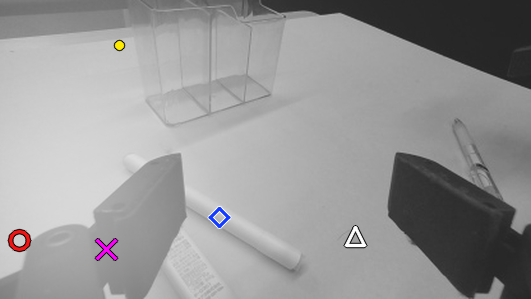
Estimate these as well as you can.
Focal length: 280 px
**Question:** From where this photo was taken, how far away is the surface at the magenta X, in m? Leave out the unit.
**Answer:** 0.062

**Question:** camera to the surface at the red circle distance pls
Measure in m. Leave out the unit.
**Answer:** 0.156

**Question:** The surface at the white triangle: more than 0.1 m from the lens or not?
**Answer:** yes

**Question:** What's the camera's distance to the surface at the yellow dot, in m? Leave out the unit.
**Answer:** 0.369

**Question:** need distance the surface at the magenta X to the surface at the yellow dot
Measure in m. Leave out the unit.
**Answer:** 0.384

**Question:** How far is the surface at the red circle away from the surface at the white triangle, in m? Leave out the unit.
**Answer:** 0.206

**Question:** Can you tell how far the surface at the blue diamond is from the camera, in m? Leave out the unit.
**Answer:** 0.179

